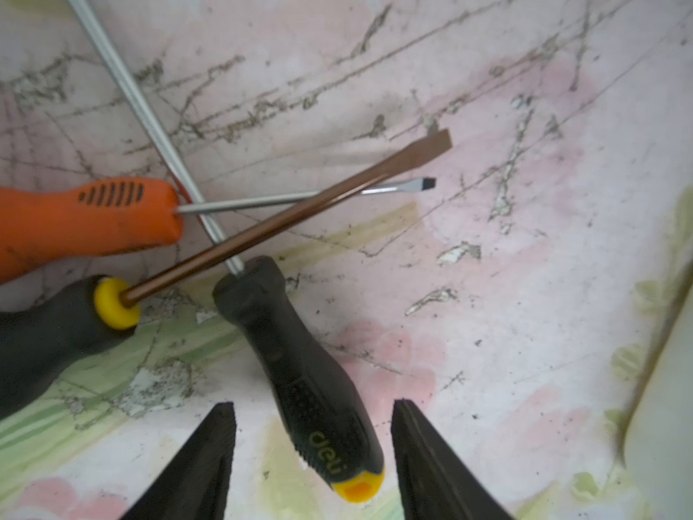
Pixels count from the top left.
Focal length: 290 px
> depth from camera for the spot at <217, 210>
7.8 centimetres
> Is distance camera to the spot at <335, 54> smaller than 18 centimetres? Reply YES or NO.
YES
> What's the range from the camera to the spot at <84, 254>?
6.7 centimetres
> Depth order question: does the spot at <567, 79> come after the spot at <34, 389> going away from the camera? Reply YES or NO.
YES
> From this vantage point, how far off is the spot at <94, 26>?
6.6 centimetres
